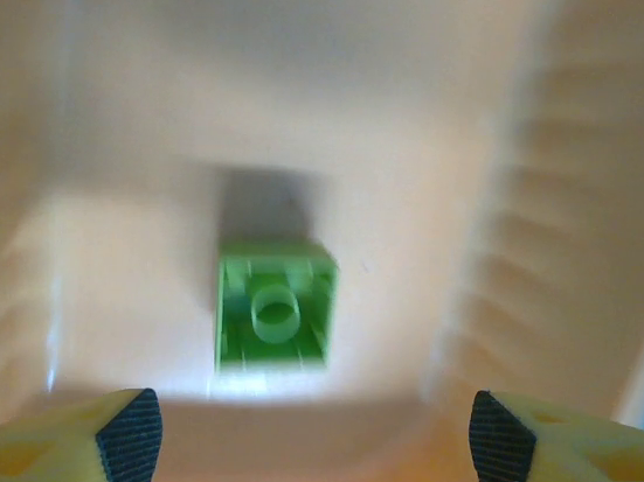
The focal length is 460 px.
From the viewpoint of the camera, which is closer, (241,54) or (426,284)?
(241,54)

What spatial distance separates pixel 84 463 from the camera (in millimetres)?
64

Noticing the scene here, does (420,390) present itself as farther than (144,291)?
Yes

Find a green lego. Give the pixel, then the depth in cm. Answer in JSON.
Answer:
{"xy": [274, 306], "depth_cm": 12.9}

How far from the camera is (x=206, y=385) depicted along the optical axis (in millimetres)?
150

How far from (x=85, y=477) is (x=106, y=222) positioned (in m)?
0.079

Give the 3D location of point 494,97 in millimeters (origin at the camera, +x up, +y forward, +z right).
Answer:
(46, 148, 56)

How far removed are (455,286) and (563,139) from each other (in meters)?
0.059

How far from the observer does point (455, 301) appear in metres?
0.166

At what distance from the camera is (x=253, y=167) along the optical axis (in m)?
0.134

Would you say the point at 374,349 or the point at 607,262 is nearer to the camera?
the point at 607,262

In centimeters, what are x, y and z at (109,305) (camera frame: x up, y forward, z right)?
(-1.9, 13.4, -6.4)

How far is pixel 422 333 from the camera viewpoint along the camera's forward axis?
0.549ft

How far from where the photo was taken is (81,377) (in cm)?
13.7

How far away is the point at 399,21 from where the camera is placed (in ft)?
0.438

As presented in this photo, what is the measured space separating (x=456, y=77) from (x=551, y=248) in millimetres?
61

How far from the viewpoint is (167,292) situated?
13.8 cm

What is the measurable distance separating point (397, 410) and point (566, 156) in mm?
107
